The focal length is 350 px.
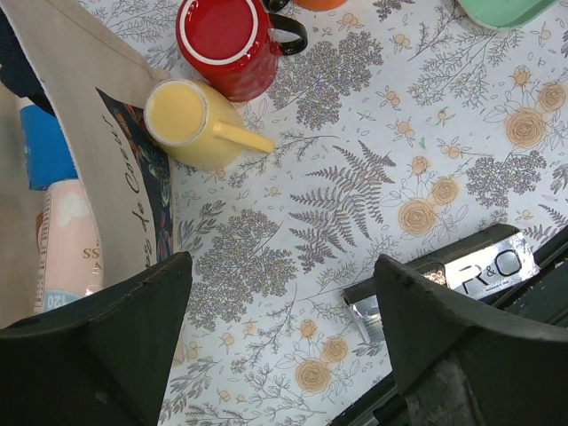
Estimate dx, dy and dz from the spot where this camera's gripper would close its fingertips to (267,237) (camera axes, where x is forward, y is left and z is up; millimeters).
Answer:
(243, 18, -5)

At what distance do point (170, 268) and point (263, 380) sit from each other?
329 mm

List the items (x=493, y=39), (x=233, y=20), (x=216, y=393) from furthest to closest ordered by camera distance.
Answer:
(x=216, y=393) > (x=493, y=39) > (x=233, y=20)

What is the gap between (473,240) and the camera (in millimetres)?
361

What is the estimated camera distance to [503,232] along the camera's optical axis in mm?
347

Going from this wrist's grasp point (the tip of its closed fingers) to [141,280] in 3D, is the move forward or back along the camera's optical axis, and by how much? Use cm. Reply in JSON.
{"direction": "back", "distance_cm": 4.1}

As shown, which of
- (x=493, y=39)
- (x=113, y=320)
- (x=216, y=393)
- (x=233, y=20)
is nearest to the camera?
(x=113, y=320)

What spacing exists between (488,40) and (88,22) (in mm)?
380

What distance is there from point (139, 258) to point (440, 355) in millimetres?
181

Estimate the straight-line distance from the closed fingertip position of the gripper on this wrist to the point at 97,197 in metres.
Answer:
0.095

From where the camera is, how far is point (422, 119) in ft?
1.223

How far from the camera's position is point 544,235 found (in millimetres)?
371

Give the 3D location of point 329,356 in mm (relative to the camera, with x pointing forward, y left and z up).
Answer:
(395, -51, -160)

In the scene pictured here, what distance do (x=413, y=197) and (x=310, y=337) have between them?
19.5cm

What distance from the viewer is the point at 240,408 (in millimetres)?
406

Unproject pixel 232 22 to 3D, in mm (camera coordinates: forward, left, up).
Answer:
(298, 45, 168)

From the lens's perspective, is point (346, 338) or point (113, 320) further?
point (346, 338)

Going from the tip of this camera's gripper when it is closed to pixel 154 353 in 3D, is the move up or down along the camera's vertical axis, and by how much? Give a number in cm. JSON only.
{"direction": "down", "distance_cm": 2.4}

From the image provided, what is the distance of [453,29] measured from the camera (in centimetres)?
36.5

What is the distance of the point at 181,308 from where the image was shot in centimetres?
13.5

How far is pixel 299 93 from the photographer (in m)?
0.380

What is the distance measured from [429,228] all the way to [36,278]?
0.433 m

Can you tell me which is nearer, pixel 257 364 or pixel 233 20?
pixel 233 20

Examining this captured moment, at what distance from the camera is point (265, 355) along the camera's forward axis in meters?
0.400

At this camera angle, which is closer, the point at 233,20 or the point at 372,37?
the point at 233,20

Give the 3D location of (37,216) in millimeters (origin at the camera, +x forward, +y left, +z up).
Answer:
(366, 265, -1)

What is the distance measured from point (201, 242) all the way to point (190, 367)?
0.494 ft
